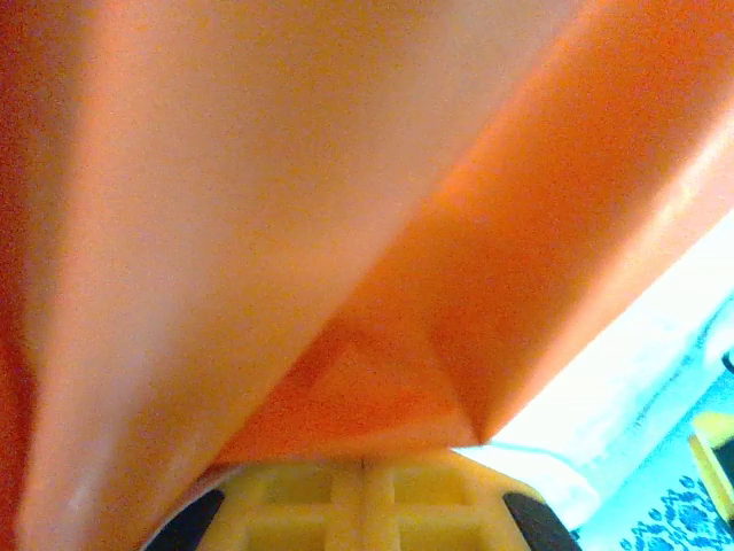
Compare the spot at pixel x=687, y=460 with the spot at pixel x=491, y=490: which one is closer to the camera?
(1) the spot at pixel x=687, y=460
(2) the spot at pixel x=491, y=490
2
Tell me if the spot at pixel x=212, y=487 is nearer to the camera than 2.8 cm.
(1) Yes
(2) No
2
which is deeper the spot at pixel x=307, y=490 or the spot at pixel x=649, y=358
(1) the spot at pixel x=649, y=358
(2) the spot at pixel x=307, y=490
1
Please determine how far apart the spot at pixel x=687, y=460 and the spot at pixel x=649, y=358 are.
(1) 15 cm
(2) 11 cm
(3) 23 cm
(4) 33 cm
4
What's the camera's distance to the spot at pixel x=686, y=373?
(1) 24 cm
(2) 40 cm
2
